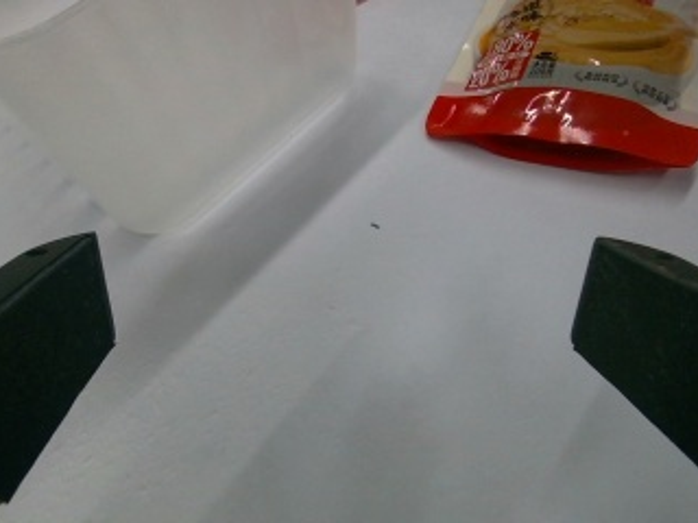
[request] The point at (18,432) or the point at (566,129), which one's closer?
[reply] point at (18,432)
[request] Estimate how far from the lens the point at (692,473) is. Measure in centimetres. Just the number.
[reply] 12.3
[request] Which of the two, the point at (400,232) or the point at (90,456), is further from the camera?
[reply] point at (400,232)
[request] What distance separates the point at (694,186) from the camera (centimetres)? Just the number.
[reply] 17.0
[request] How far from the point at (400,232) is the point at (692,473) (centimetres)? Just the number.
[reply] 10.5
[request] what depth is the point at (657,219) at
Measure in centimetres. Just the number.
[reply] 16.5
